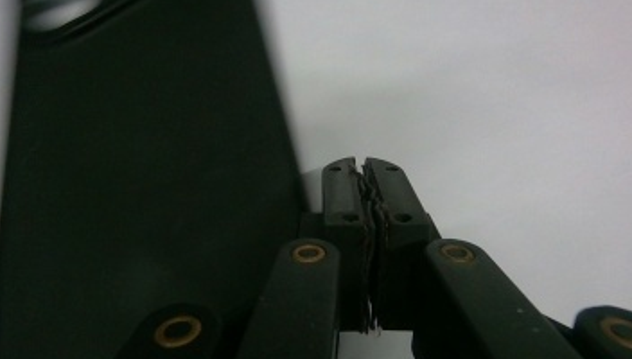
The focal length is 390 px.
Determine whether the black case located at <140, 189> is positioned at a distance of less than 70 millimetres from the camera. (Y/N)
N.
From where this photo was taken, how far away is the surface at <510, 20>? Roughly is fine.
138 millimetres.
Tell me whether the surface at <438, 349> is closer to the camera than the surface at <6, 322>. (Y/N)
Y.
